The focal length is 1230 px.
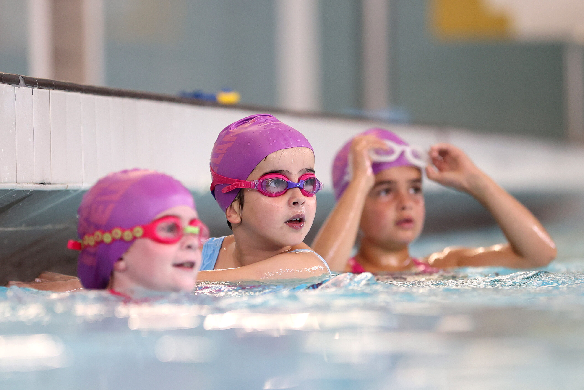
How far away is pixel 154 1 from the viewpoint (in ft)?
71.1

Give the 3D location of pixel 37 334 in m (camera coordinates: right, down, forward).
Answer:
(-0.59, 0.32, 2.85)

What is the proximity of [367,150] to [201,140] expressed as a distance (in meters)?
1.33

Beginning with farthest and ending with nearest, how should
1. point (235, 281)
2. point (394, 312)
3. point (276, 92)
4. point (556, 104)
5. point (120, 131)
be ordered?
point (556, 104) → point (276, 92) → point (120, 131) → point (235, 281) → point (394, 312)

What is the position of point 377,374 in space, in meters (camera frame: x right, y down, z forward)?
(0.17, 0.36, 2.50)

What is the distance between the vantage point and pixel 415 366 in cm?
254

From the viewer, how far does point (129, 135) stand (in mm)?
6246

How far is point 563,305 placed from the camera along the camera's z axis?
125 inches

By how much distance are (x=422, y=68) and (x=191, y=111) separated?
22.8m

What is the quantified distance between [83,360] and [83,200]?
1364 mm

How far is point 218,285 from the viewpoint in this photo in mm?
4445

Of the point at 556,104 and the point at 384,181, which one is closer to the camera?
the point at 384,181

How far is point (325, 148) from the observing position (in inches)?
386

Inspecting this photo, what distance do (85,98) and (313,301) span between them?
2.49 meters

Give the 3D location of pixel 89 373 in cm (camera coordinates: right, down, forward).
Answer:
(-42, 37, 259)

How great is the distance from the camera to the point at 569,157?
23406 mm

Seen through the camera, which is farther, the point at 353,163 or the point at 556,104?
the point at 556,104

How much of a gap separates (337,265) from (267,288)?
170cm

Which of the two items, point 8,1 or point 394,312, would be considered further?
point 8,1

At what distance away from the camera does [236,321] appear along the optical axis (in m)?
2.97

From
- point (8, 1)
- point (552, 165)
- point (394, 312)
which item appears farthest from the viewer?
point (552, 165)

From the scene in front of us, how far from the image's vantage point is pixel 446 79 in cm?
3033

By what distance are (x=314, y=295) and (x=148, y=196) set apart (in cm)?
58
